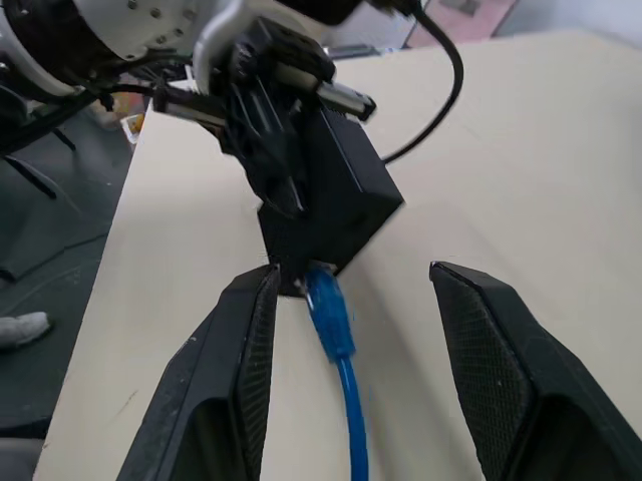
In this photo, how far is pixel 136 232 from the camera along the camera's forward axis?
0.339m

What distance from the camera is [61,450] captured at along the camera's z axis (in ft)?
0.693

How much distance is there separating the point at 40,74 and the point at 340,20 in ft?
0.549

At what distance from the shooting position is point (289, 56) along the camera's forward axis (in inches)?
6.12

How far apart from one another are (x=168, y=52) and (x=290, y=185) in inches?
5.63

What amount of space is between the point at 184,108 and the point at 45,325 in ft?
3.884

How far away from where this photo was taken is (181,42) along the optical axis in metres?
0.213

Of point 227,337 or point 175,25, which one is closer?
point 227,337

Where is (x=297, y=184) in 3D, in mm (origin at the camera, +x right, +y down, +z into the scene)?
(-6, -19, 135)

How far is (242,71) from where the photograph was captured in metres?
0.155

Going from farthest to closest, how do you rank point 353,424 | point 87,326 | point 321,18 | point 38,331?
point 38,331 → point 87,326 → point 321,18 → point 353,424

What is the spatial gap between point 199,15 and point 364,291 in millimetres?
192

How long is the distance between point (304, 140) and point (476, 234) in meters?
0.220

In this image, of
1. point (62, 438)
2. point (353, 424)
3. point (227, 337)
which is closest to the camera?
point (227, 337)

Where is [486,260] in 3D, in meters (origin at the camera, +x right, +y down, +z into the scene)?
(0.126, 0.015, 0.292)

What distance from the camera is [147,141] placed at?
46.0cm

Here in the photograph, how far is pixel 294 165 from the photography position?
13.5 centimetres

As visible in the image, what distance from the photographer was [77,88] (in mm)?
232

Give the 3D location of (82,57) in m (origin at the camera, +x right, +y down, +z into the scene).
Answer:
(-0.126, -0.099, 0.212)

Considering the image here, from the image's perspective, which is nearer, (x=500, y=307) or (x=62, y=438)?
(x=500, y=307)

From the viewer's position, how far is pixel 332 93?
0.573 feet

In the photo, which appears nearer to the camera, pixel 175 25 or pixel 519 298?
pixel 519 298

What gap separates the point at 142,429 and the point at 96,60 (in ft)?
0.736
